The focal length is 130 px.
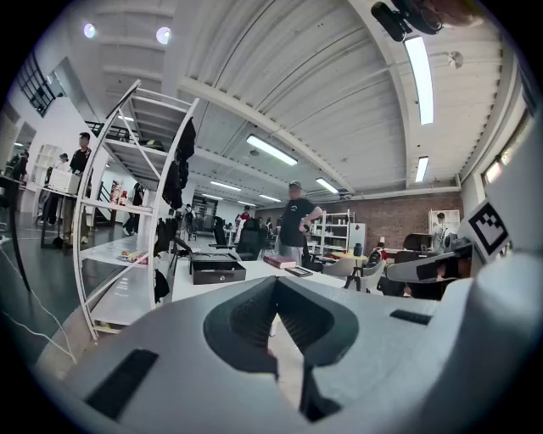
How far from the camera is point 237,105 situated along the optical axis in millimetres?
1539

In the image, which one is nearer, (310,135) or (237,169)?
(310,135)

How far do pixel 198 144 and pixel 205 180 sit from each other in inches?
69.88

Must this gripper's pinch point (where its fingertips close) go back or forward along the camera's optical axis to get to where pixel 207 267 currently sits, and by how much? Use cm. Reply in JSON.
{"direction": "forward", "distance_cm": 45.4}

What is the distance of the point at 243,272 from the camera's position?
1.831ft

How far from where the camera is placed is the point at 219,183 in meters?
4.402

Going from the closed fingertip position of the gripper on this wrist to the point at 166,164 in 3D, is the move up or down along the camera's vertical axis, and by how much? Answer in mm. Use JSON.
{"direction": "up", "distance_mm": 389}

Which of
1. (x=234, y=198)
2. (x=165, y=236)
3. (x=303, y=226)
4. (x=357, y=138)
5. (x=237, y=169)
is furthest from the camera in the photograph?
(x=234, y=198)

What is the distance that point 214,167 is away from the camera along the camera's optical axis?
3.763 m

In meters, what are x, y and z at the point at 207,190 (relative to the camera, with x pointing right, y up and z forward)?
(-2.438, 0.905, 4.382)

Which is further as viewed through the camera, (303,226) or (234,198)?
(234,198)

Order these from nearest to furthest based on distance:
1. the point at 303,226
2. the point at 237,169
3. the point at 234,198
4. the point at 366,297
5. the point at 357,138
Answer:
the point at 366,297 < the point at 303,226 < the point at 357,138 < the point at 237,169 < the point at 234,198

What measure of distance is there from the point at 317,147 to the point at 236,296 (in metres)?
3.033

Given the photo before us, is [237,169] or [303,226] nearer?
[303,226]

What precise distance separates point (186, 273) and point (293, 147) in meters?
2.605

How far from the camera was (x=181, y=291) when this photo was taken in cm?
35.1

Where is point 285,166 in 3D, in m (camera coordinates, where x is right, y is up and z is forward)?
(0.352, 1.405, 3.577)

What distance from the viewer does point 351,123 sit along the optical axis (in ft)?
5.551

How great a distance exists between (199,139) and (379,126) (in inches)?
145.30

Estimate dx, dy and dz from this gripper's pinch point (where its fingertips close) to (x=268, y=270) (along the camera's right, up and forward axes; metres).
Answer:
(-0.038, -0.297, 0.647)

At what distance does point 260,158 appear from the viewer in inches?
130.11

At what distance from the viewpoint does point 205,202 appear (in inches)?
174.47

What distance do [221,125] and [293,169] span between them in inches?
90.24

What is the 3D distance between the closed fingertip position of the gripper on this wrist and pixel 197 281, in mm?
490

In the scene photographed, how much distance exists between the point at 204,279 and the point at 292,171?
3.852 m

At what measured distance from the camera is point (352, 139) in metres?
2.059

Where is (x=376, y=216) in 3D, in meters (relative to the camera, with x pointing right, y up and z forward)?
(3.644, -0.068, 3.820)
